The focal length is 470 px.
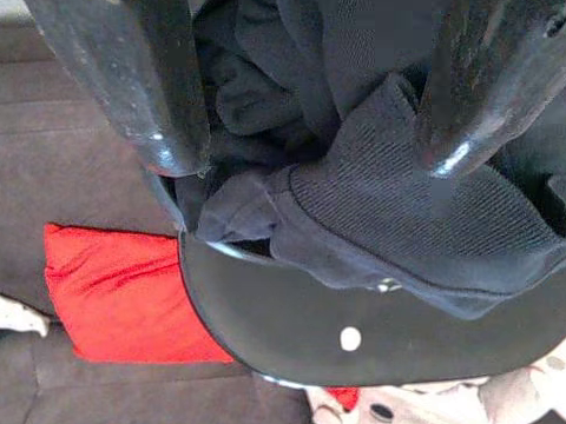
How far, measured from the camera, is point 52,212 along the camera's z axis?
2.273ft

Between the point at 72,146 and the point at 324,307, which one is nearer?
the point at 324,307

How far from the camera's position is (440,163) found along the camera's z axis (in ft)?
0.32

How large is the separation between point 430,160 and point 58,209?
2.250ft

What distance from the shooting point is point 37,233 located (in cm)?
72.1

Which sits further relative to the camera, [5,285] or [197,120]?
[5,285]

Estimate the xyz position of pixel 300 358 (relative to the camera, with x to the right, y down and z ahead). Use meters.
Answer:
(0.016, 0.133, 0.432)

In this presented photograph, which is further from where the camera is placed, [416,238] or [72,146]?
[72,146]

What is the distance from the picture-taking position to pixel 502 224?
159mm

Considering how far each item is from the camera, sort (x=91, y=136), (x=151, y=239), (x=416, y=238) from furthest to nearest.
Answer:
(x=151, y=239) → (x=91, y=136) → (x=416, y=238)

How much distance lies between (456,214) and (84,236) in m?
0.65

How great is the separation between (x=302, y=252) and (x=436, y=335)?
0.29 meters

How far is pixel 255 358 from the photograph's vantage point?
43.5 cm

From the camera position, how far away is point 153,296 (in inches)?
29.12

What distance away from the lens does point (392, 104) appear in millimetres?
131

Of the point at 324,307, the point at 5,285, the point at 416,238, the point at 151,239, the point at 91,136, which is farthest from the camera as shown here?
the point at 5,285

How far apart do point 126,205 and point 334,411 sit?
0.53 meters

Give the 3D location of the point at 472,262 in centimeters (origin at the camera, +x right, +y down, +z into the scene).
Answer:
(7.0, 1.8, 17.3)

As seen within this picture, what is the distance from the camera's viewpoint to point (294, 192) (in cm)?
16.6

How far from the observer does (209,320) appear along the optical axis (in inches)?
16.88

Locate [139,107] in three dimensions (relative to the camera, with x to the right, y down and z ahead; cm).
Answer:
(-2.1, -1.6, 7.1)

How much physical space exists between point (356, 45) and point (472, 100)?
6.6 centimetres

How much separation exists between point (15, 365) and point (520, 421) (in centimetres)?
93.8
